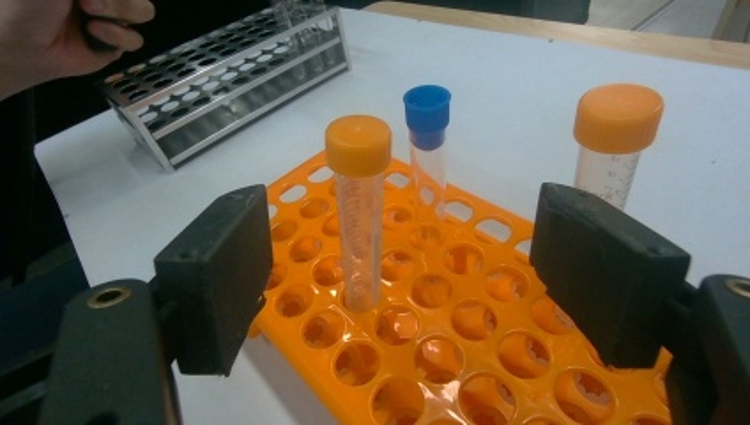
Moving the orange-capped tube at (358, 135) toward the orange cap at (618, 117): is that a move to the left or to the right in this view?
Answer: Right.
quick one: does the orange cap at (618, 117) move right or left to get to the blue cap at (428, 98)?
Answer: Left.
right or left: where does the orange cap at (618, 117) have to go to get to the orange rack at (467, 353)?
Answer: Left.
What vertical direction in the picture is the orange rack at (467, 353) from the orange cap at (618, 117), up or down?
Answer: Down.
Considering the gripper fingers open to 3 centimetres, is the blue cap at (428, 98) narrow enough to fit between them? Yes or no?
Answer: Yes.
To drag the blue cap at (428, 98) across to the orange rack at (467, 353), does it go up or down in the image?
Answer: Down.
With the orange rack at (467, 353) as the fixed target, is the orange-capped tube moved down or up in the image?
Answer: Down.
